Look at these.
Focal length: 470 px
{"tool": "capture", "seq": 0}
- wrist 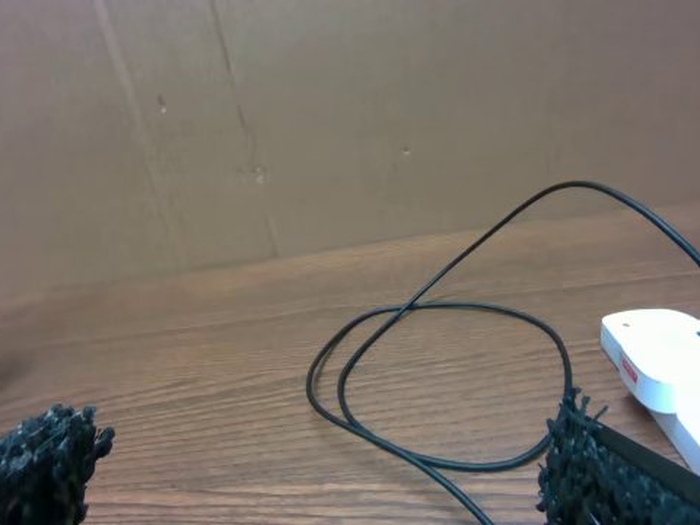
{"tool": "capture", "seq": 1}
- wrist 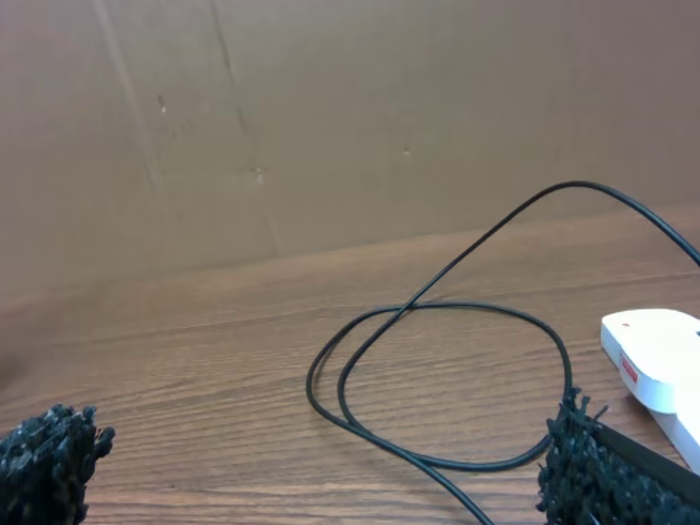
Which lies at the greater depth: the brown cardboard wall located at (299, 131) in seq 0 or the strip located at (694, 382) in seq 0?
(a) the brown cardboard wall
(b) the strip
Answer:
a
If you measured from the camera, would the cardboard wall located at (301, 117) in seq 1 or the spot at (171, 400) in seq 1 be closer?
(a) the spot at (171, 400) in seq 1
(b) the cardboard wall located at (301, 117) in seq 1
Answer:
a
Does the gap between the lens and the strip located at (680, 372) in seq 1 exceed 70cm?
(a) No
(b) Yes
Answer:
a
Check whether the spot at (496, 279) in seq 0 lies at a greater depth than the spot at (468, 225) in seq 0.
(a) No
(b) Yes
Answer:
a
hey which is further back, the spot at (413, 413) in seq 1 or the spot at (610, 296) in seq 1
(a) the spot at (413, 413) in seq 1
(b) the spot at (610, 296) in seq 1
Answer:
b
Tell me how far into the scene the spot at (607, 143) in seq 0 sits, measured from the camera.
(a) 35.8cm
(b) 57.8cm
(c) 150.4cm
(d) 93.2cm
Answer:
b
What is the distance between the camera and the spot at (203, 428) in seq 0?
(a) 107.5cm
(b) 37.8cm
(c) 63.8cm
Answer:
b
